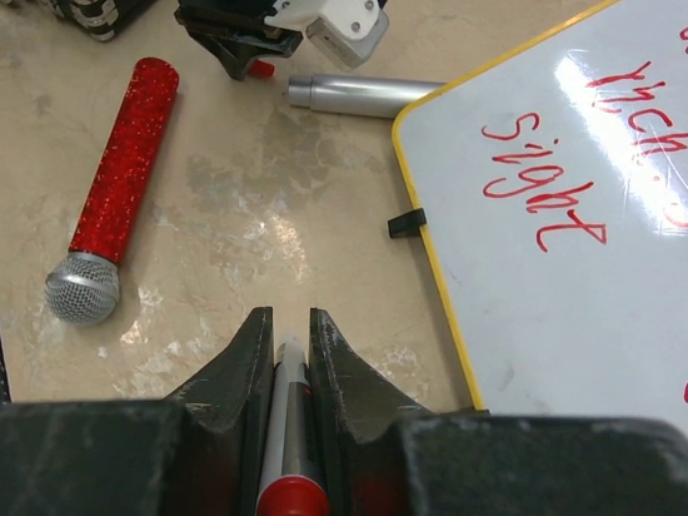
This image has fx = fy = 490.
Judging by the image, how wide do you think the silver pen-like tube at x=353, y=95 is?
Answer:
0.030 m.
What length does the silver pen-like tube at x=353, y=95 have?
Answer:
0.108 m.
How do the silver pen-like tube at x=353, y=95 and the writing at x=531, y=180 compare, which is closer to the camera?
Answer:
The writing.
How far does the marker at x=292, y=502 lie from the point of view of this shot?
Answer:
0.075 m.
